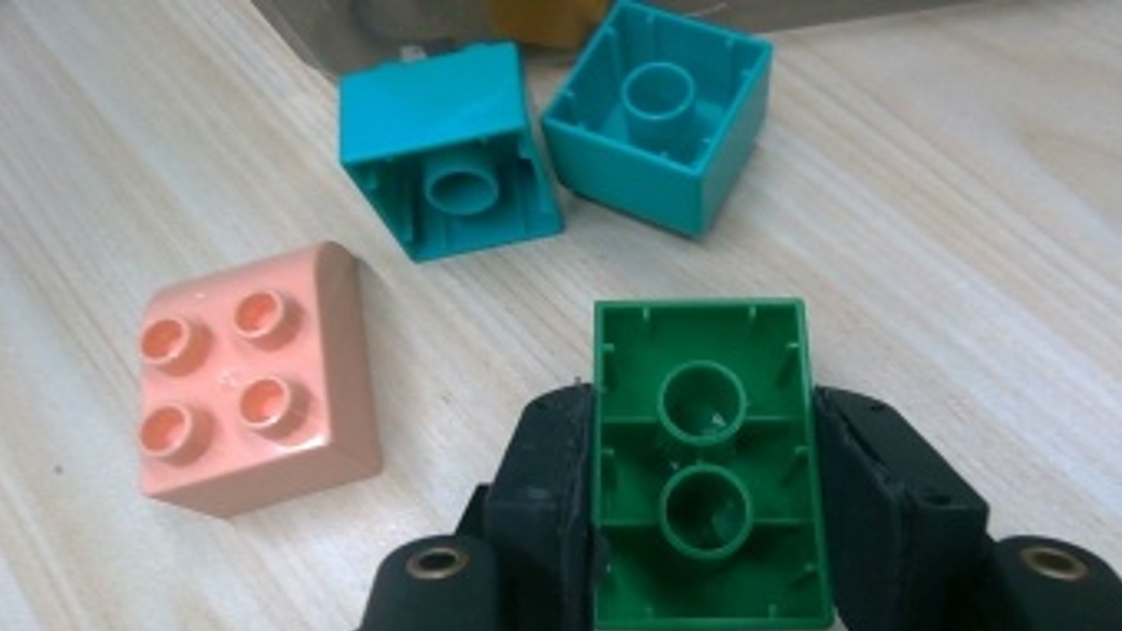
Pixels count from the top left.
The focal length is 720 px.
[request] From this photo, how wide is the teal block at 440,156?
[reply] 3.2 cm wide.
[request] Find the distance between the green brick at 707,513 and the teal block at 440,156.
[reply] That's roughly 7.8 cm.
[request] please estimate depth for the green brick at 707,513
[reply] 9.2 cm or so.
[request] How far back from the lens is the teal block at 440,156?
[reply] Depth: 12.4 cm.
